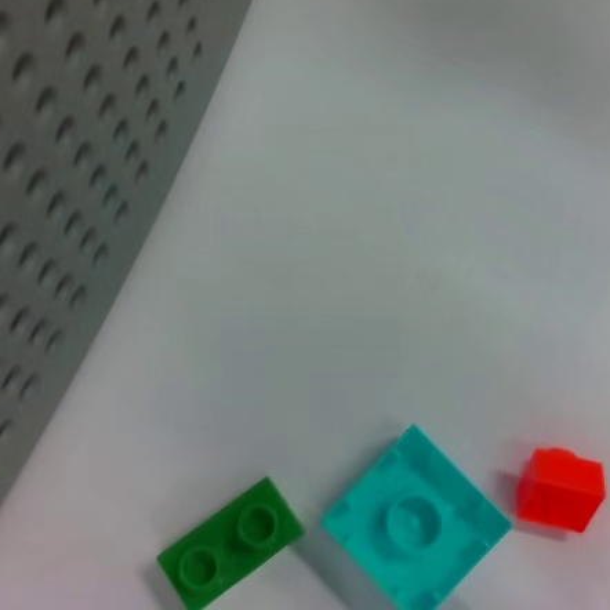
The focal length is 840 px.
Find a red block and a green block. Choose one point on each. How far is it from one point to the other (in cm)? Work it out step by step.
Red block: pixel (561, 490), depth ≈ 19.0 cm
Green block: pixel (229, 558), depth ≈ 19.2 cm
Offset across the image ≈ 7.6 cm
Depth offset = 19.2 - 19.0 = 0.2 cm
Distance = sqrt(offset across the image^2 + depth offset^2) = sqrt(7.6^2 + 0.2^2) = 7.6 cm
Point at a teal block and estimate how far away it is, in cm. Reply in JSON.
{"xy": [416, 529], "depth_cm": 19.3}
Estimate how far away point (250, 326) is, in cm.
21.2
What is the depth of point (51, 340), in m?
0.172
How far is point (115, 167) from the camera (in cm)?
16.7
